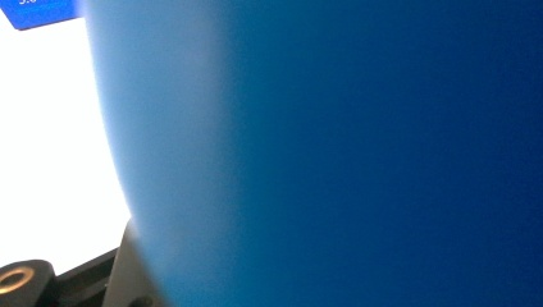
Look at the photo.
Question: Looking at this photo, what's the depth of the surface at (58,151)?
Answer: That's 8.1 inches.

Question: I'd like the distance from the camera to the surface at (14,92).
Answer: That's 9.8 inches.

Question: Tell me how far into the scene the surface at (110,193) sits, measured from the camera.
Answer: 7.2 inches, roughly.

Question: depth from camera for the surface at (17,186)
Answer: Roughly 7.3 inches from the viewpoint.

Question: Depth to the surface at (39,205), please.
Answer: About 6.9 inches.

Question: Give me the depth of the surface at (22,184).
Answer: It's about 7.3 inches away.

Question: What's the z-distance of the surface at (39,246) from the camera?
Answer: About 6.2 inches from the camera.

Question: Can you measure the surface at (110,193) to the surface at (39,246)?
Answer: 1.8 inches

